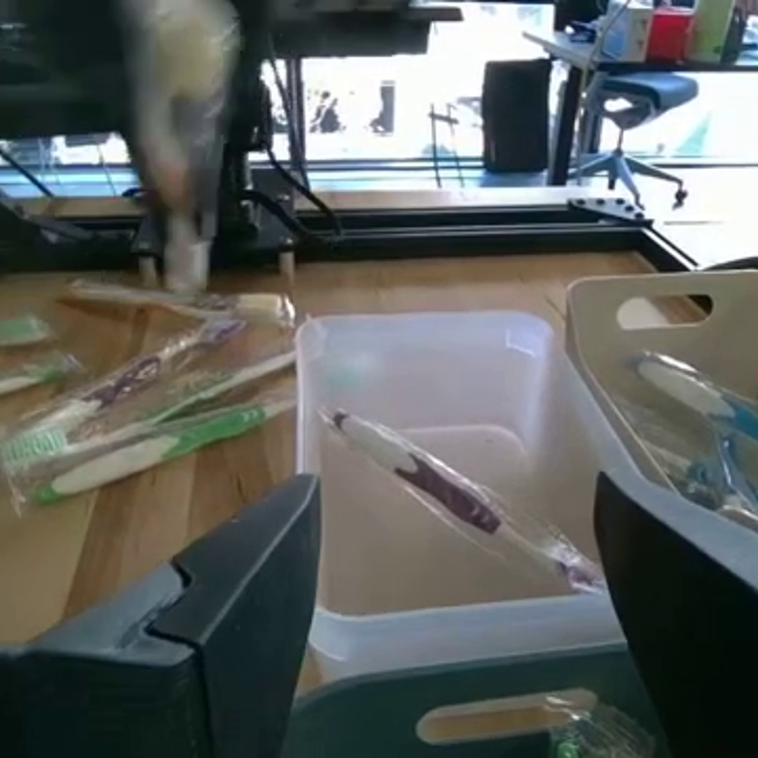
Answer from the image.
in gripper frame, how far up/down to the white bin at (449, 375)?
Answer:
Down: 7.0 cm
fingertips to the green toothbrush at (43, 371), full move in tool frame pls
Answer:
Left: 22.8 cm, down: 8.3 cm, forward: 28.3 cm
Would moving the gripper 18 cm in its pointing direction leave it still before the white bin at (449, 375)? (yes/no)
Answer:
Yes
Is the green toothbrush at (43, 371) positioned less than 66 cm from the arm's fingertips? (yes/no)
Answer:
Yes
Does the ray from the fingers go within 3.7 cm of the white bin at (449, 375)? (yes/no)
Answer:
No
